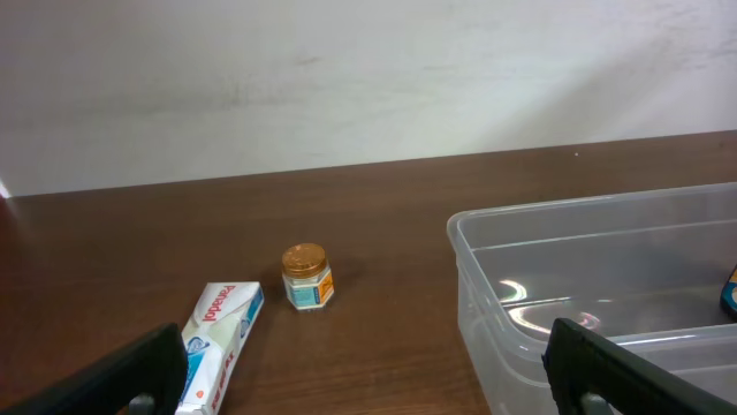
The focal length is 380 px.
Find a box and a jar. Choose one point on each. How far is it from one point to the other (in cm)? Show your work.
Box: at (615, 261), depth ≈ 30.8 cm
Jar: at (305, 266), depth ≈ 32.2 cm
Offset across the image ≈ 26.0 cm
Depth offset = 32.2 - 30.8 = 1.4 cm
Distance = sqrt(offset across the image^2 + depth offset^2) = sqrt(26.0^2 + 1.4^2) = 26.0 cm
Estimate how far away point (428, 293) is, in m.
0.349
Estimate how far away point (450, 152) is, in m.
0.633
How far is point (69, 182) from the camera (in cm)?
60.6
